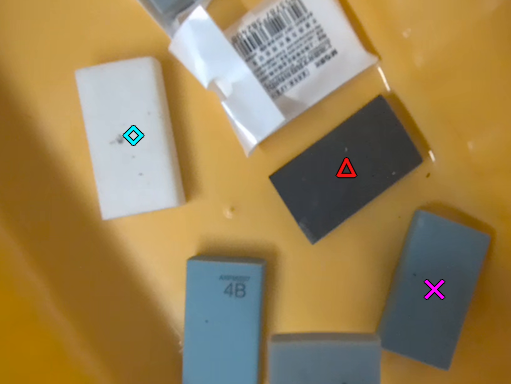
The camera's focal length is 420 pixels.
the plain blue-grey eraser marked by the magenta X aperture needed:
27 mm
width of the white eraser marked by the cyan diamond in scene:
26 mm
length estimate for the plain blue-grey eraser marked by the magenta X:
46 mm
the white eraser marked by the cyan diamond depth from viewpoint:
132 mm
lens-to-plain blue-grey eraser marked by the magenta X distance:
141 mm
